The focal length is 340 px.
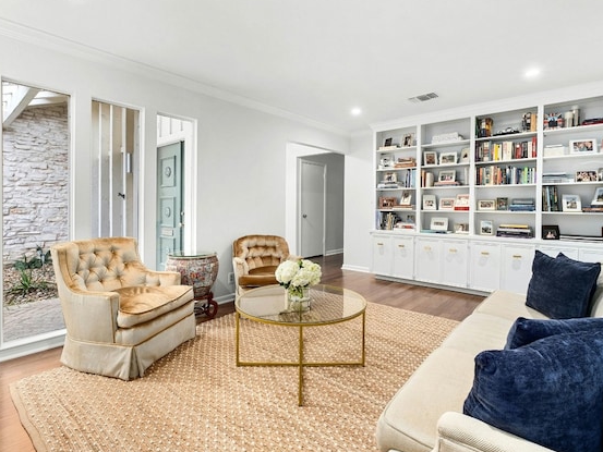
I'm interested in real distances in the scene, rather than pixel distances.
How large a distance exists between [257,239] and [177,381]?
2.18 meters

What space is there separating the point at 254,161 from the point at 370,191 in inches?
88.7

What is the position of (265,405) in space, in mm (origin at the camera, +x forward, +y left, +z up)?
(1962, 205, -1024)

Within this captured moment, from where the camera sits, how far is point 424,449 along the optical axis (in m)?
1.12

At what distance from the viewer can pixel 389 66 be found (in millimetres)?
3219

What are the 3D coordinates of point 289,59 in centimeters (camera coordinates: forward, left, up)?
(306, 11, 148)

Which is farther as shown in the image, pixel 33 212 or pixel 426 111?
pixel 426 111

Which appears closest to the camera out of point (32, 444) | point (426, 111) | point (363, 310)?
point (32, 444)

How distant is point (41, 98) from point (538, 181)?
201 inches

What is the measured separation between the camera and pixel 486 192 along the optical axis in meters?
4.69

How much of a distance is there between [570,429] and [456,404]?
0.42 meters

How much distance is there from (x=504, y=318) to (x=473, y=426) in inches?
61.2

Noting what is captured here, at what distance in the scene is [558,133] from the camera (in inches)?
160

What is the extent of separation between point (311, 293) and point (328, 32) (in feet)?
6.59

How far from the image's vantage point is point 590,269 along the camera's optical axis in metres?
2.08

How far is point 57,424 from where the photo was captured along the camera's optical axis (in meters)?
1.77

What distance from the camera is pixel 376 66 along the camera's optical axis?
10.6 feet

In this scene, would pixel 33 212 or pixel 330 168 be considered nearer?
pixel 33 212

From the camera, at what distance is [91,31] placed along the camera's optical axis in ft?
8.50

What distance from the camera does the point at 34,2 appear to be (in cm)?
224

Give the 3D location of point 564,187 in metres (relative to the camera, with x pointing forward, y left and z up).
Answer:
(4.06, -3.08, 0.45)

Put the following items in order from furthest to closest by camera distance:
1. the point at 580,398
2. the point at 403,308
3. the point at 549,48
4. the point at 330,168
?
1. the point at 330,168
2. the point at 403,308
3. the point at 549,48
4. the point at 580,398

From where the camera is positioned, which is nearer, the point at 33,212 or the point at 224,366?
the point at 224,366
